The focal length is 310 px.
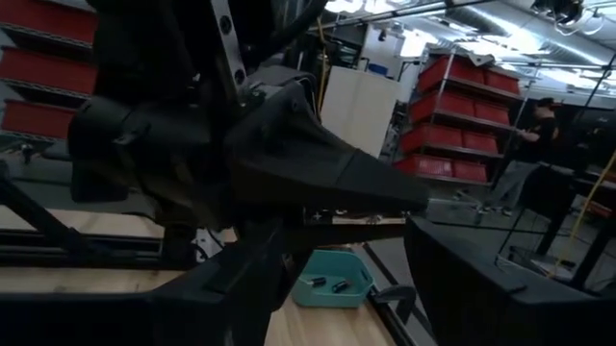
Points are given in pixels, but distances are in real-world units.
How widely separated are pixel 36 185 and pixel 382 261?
2.522m

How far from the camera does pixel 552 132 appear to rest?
328.4cm

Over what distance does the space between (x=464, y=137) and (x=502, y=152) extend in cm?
60.6

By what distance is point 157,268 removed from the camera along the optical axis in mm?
542

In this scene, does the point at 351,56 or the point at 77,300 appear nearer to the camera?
the point at 77,300

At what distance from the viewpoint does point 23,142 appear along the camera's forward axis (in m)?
2.381

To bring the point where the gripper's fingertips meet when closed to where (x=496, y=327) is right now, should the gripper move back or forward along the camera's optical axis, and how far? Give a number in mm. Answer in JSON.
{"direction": "back", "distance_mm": 48}

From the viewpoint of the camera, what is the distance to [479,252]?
76mm

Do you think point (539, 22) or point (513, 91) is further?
point (539, 22)

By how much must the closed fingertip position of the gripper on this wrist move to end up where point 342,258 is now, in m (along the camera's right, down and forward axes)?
(0.054, 0.152, 0.532)

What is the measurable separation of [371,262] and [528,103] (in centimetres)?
269.2

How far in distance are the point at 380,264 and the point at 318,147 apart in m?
2.414

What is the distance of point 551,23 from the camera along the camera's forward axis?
386.4 centimetres

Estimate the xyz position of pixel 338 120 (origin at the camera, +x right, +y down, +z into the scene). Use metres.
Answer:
(0.058, -0.113, 0.656)

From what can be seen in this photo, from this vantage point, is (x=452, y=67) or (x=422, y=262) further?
(x=452, y=67)

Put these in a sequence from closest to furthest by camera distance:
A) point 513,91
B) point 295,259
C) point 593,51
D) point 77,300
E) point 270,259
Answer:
point 77,300 < point 270,259 < point 295,259 < point 513,91 < point 593,51

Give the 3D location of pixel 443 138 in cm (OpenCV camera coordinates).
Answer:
(140.2, -38.0, 330.5)

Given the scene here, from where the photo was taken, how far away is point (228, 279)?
6.4cm

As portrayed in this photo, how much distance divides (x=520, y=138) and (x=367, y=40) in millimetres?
2443

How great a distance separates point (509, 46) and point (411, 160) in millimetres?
2416

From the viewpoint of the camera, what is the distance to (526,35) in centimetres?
410.2

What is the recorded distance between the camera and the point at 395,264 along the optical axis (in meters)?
2.420

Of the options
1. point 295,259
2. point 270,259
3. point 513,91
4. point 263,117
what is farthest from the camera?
point 513,91

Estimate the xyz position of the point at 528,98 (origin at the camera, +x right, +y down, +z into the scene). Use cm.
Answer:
(247.2, -86.6, 351.4)

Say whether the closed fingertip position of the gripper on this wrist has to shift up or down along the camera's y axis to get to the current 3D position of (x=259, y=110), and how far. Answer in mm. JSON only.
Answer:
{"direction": "up", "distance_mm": 44}

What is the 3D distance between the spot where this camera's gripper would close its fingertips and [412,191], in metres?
0.035

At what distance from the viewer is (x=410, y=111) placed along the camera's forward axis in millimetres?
3474
